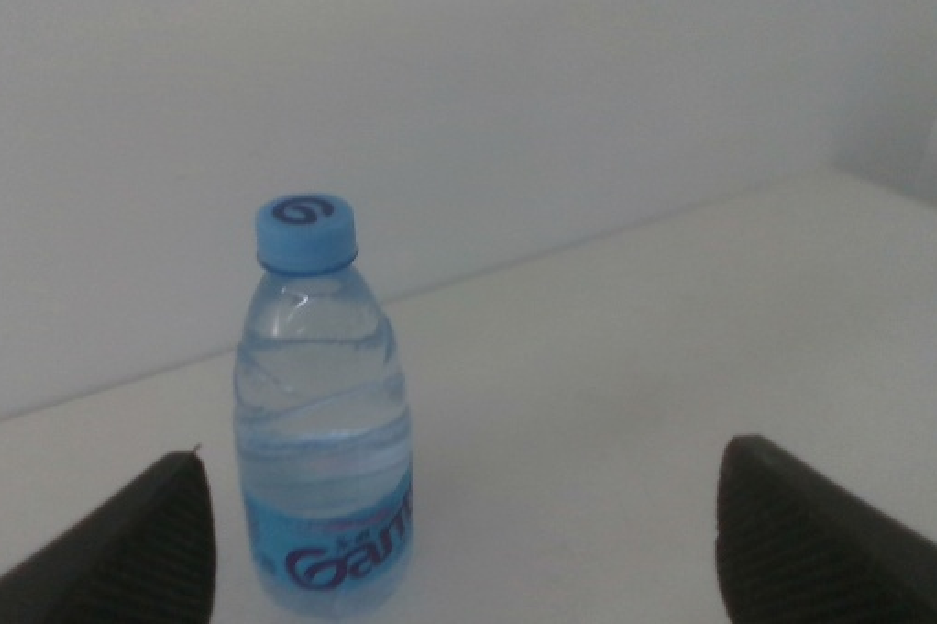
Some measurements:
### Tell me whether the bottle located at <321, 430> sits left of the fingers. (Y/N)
Y

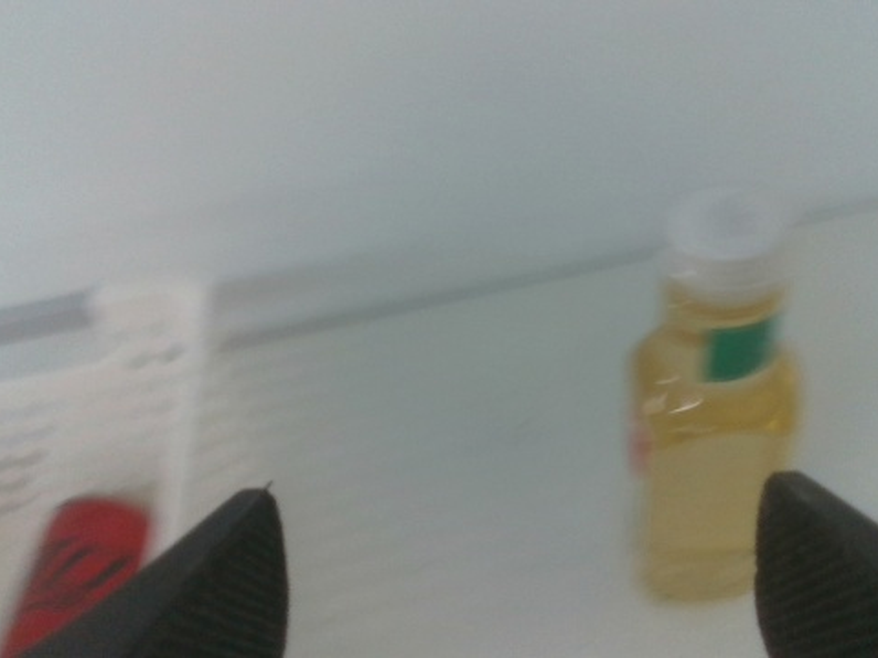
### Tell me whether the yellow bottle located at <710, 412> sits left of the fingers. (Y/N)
N

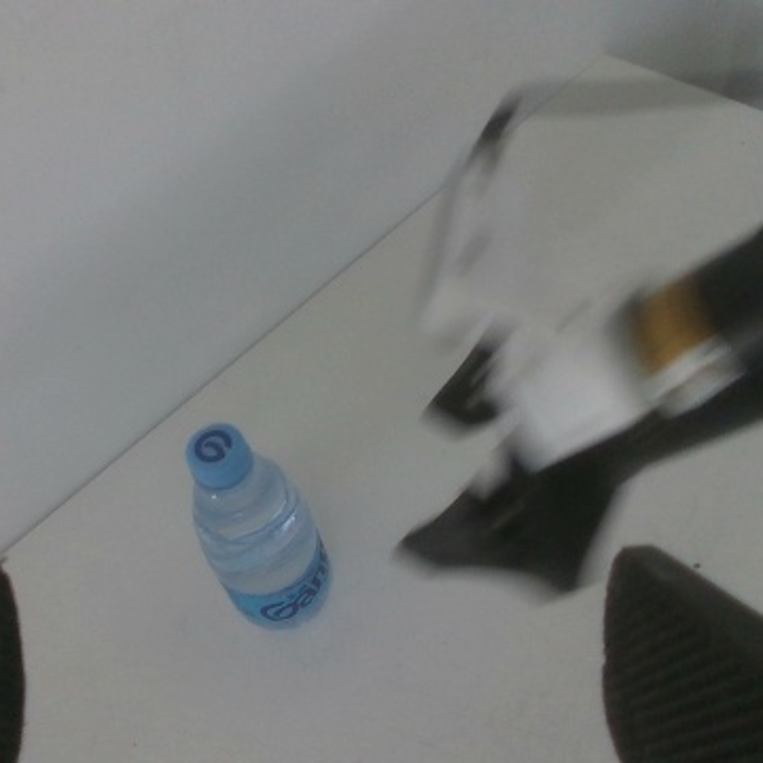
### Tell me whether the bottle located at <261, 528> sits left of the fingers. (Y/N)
Y

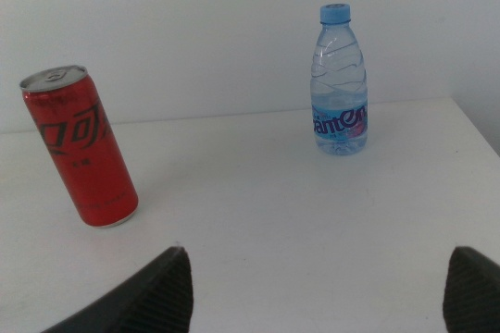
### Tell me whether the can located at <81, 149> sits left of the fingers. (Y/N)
Y

